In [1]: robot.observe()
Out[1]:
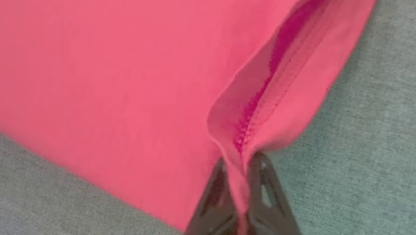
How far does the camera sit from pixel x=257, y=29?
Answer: about 6.1 inches
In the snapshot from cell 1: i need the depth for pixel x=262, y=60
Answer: about 5.4 inches
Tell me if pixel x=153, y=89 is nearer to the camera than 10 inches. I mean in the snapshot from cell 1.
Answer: yes
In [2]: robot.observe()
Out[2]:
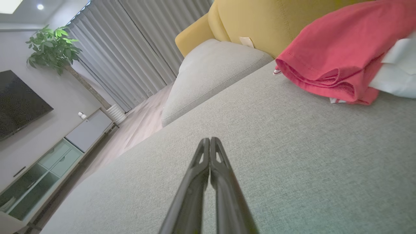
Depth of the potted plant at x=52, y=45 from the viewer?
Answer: about 95.3 inches
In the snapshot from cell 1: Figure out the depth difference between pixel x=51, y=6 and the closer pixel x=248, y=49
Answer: about 1.4 inches
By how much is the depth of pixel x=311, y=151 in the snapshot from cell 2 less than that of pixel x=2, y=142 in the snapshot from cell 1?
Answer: 1.4 inches
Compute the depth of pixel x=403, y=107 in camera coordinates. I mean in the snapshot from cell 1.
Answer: about 5.6 inches
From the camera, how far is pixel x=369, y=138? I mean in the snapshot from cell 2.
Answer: about 5.7 inches
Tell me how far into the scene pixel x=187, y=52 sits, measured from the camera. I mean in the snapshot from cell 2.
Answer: about 106.9 inches
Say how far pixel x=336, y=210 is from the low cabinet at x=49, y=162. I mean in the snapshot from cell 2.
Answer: about 99.4 inches
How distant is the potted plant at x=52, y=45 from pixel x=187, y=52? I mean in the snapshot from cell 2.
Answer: about 84.0 inches
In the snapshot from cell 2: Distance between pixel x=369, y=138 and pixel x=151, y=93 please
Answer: about 163.5 inches
